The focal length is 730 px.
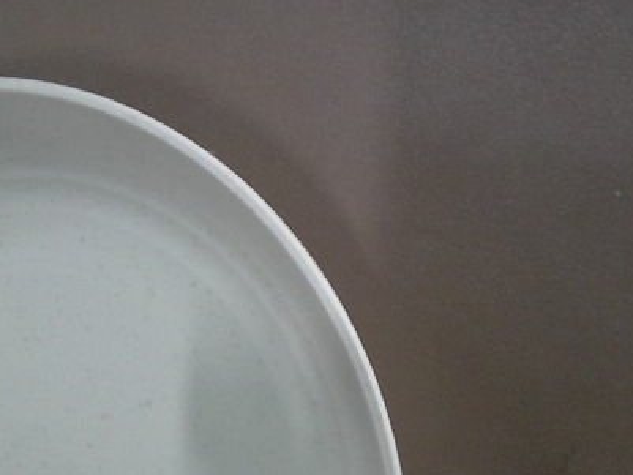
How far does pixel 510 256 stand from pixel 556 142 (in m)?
0.028

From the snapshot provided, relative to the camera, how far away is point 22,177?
0.184 meters

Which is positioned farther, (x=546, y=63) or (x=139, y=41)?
(x=139, y=41)

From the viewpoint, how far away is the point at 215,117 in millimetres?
184

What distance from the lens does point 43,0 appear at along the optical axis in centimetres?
19.7

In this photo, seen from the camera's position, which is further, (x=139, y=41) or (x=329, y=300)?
(x=139, y=41)

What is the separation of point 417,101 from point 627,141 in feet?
0.158

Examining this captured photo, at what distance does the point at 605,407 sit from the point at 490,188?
0.055 metres

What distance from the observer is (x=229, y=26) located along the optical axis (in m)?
0.185

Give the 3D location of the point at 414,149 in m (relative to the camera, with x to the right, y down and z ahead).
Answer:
(0.023, -0.021, 0.172)

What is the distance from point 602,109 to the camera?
16.3 centimetres

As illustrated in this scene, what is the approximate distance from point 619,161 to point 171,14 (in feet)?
0.379

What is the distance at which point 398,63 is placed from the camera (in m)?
0.174

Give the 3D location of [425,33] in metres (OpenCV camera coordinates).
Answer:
(0.026, -0.048, 0.173)

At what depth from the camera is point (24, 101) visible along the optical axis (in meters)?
0.170

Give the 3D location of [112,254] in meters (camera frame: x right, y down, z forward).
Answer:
(-0.050, 0.004, 0.182)

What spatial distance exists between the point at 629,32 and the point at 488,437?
97 mm

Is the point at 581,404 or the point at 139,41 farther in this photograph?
the point at 139,41

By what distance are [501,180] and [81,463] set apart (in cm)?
12.3

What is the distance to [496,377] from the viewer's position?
0.165 metres

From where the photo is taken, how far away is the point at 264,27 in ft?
0.600
